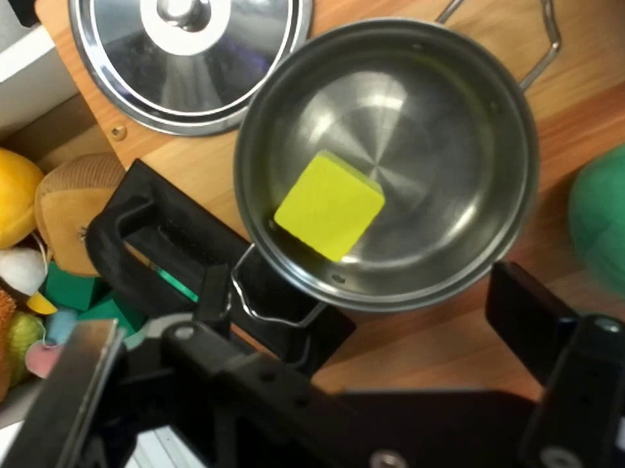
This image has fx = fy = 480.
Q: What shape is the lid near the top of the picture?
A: Round, like a disc
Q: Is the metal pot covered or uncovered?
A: Uncovered, lid off
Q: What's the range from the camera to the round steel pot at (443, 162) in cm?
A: 20 centimetres
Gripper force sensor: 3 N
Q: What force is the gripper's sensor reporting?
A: The gripper's force sensor reports 3 N.
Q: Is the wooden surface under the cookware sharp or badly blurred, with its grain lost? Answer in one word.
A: Sharp
